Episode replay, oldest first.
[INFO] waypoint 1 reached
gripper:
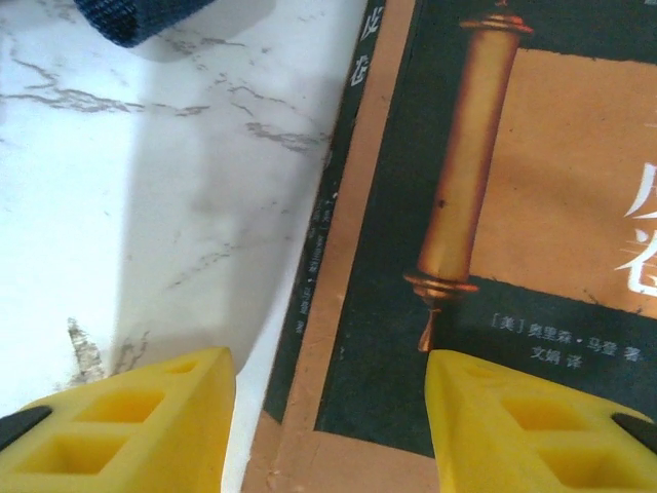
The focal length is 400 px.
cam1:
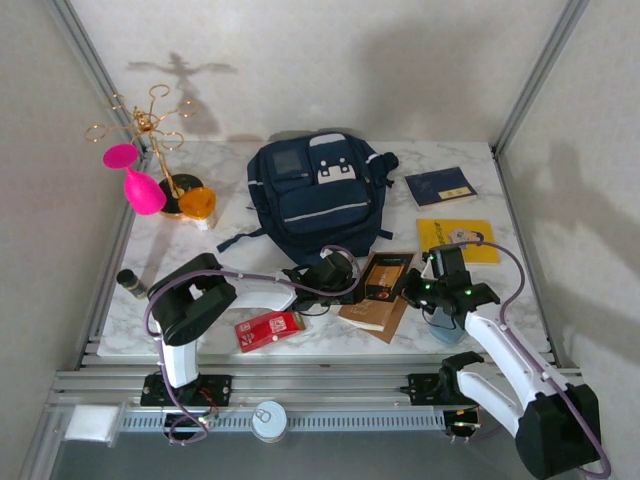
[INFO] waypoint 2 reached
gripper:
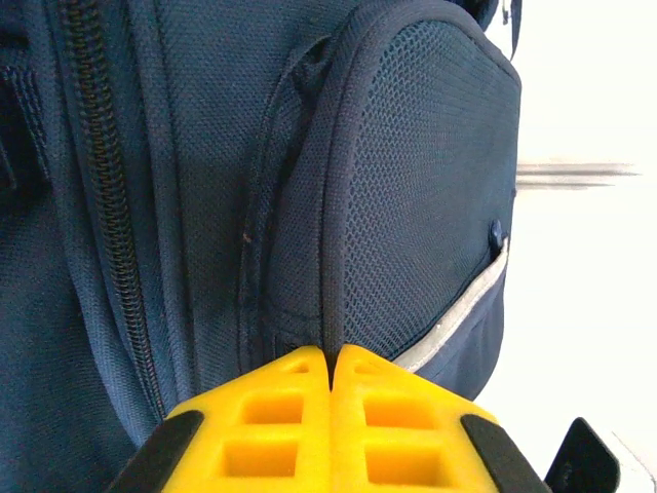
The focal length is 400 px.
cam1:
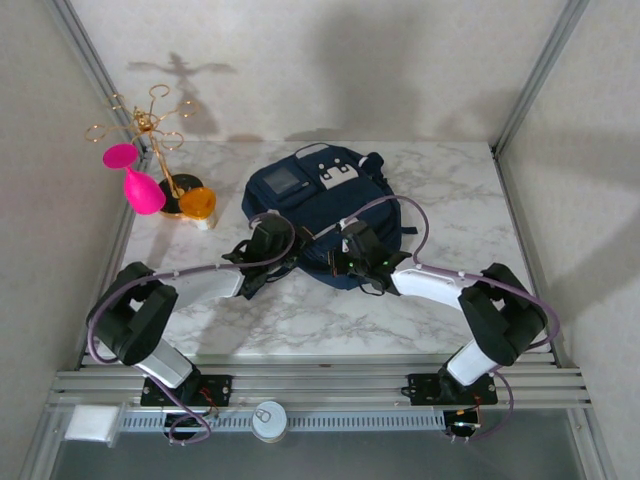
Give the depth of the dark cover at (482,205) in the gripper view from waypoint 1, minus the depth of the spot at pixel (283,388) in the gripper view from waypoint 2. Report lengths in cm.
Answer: 3.0 centimetres
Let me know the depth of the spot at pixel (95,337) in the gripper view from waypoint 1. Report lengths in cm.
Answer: around 8.1 centimetres
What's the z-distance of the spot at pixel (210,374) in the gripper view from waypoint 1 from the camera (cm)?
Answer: around 7.8 centimetres
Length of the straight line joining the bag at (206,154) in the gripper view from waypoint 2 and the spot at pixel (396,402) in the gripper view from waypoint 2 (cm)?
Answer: around 6.7 centimetres
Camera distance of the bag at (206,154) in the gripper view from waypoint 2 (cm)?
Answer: around 9.3 centimetres
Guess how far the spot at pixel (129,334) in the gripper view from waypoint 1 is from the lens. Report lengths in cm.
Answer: around 8.4 centimetres
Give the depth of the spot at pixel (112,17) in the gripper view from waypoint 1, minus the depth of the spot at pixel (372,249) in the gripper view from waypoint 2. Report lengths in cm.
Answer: -3.1 centimetres
